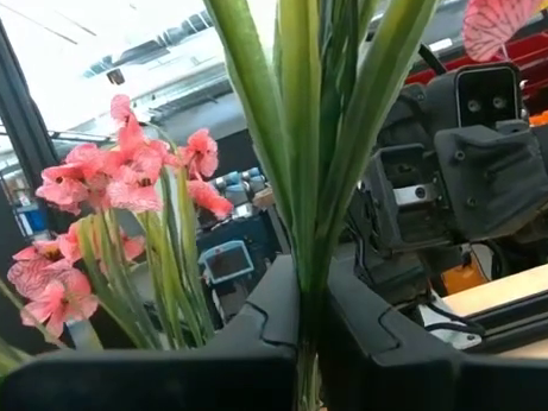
[request] Find the depth of the spot at pixel <461, 145>. In meters, please. Use a full sentence.
[reply] The picture puts the spot at pixel <461, 145> at a depth of 0.20 meters.
[request] What's the range from the camera to the spot at pixel <543, 92>, in meters? Use a full sentence.
[reply] The spot at pixel <543, 92> appears at a camera distance of 3.56 meters.
[request] Distance of the spot at pixel <238, 290> relative to the spot at pixel <115, 42>, in meters? Use a full sentence.
[reply] The spot at pixel <115, 42> and the spot at pixel <238, 290> sit about 2.78 meters from each other.
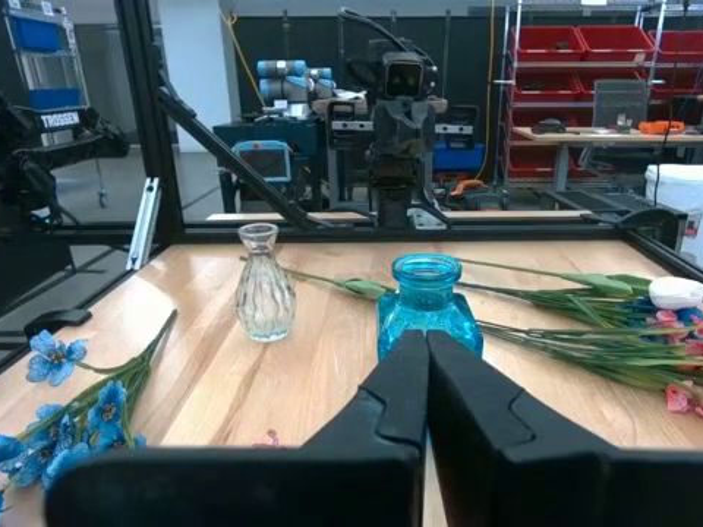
[request] Find the depth of the spot at pixel <252, 38>. In meters, please. Use a full sentence.
[reply] The picture puts the spot at pixel <252, 38> at a depth of 4.74 meters.
[request] What's the range from the camera to the spot at pixel <318, 132>, in meters? Use a full sentence.
[reply] The spot at pixel <318, 132> appears at a camera distance of 2.76 meters.
[request] Distance of the spot at pixel <252, 38> relative to the spot at pixel <293, 267>, in meters? Use a full sentence.
[reply] The spot at pixel <293, 267> and the spot at pixel <252, 38> sit about 4.72 meters from each other.
